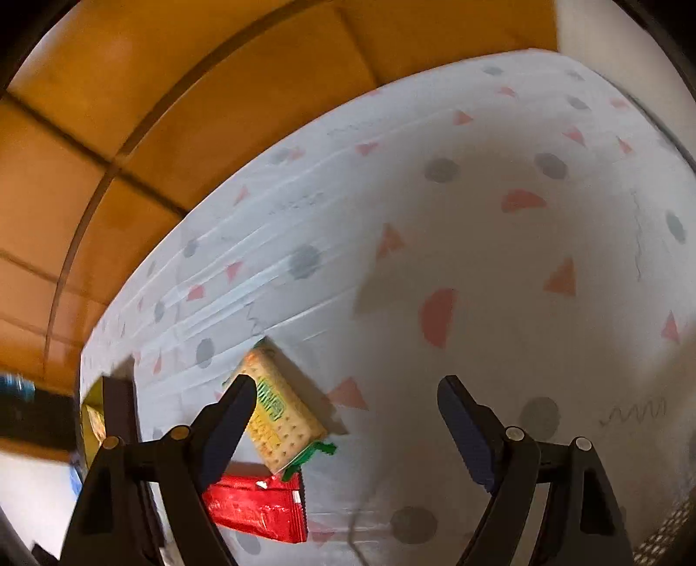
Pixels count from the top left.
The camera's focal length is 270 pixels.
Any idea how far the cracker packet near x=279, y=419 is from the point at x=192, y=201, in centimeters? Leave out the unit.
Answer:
37.3
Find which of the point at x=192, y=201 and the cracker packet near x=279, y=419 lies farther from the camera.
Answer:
point at x=192, y=201
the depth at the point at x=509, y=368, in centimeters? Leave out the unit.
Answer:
13.1
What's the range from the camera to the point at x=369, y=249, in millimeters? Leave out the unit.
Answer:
194
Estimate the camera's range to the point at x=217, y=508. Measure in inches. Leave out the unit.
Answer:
6.8
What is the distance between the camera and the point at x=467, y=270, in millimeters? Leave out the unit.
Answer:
159
